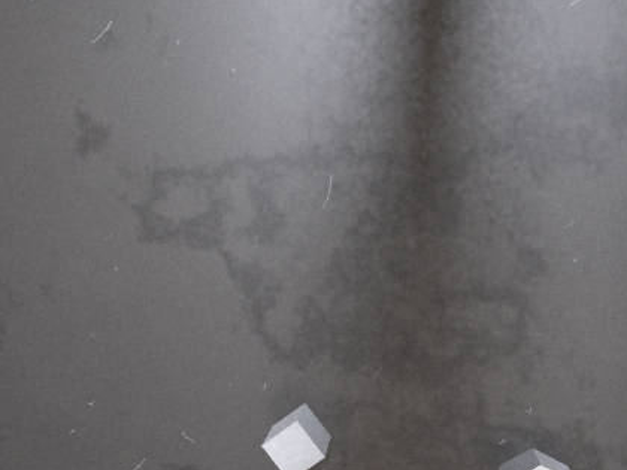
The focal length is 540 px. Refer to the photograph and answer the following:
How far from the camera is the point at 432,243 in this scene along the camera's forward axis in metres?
0.255

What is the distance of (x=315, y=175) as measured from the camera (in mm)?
262

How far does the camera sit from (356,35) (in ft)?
0.831

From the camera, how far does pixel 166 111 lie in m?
0.272

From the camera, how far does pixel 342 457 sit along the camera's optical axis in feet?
0.891

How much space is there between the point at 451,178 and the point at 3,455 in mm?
287

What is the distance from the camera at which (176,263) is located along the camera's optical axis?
0.278m

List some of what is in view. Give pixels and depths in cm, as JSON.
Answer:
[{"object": "cube", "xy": [297, 442], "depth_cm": 25.2}]

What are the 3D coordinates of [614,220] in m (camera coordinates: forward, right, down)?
(0.241, 0.138, -0.007)

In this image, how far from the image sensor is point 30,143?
0.286 meters

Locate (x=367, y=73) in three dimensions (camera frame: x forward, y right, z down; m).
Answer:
(0.254, 0.026, -0.076)

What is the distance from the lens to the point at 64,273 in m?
0.289
